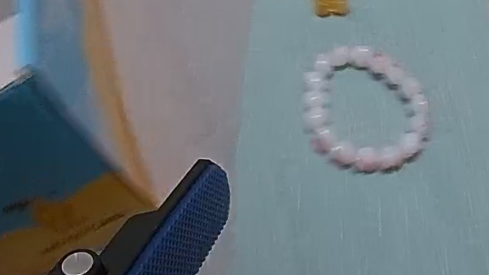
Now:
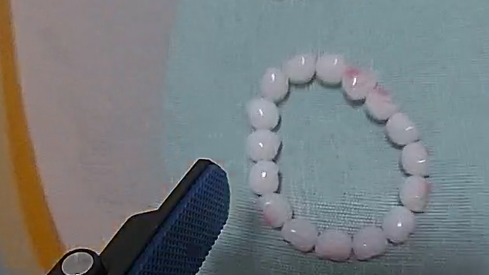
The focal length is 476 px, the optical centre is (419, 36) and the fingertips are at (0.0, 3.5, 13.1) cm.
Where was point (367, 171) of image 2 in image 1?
[388, 115]
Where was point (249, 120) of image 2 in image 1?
[306, 84]
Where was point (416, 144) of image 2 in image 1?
[421, 97]
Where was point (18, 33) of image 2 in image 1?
[116, 40]
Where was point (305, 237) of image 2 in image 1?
[347, 154]
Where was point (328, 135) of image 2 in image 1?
[361, 96]
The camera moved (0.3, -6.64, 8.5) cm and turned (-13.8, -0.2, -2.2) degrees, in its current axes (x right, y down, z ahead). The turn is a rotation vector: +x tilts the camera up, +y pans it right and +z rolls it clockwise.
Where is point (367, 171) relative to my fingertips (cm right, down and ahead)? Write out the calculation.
Match in image 1: (388, 115)
Lens distortion: small
Without the rotation = (388, 115) rotated by (13.8, 0.2, 2.2) degrees = (389, -2)
Parallax in y = -2 - 171 = -173 px
Pixels from centre = -2 - 36 = -38 px
Depth = (focal length * move down - pixels from centre * move ahead) / parallax = (476 * (-6.64) - (-38) * 8.5) / (-173) = (-3160.64 - (-323)) / (-173) = -2837.64 / (-173) = 16.4 cm
Right of the camera = (x - centre x) * depth / focal length = (367 - 419) * 16.4 / 476 = -1.8 cm
Down from the camera = (y - centre y) * depth / focal length = (171 - 36) * 16.4 / 476 = 4.7 cm
Offset = (right, down, depth) - fingertips = (-1.8, 4.7, 16.4) - (0.0, 3.5, 13.1) = (-1.8, 1.2, 3.3) cm
If I closed now, would that point be between the fingertips? no
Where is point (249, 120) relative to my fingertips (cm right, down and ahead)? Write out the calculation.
Match in image 1: (306, 84)
Lens distortion: large, but it has little effect on this depth
Without the rotation = (306, 84) rotated by (13.8, 0.2, 2.2) degrees = (308, -36)
Parallax in y = -36 - 120 = -156 px
Pixels from centre = -36 - 36 = -72 px
Depth = (focal length * move down - pixels from centre * move ahead) / parallax = (476 * (-6.64) - (-72) * 8.5) / (-156) = (-3160.64 - (-612)) / (-156) = -2548.64 / (-156) = 16.3 cm
Right of the camera: about -6.2 cm
Down from the camera: about 3.0 cm
Offset = (right, down, depth) - fingertips = (-6.2, 3.0, 16.3) - (0.0, 3.5, 13.1) = (-6.2, -0.5, 3.2) cm
If I closed now, would that point be between the fingertips? no
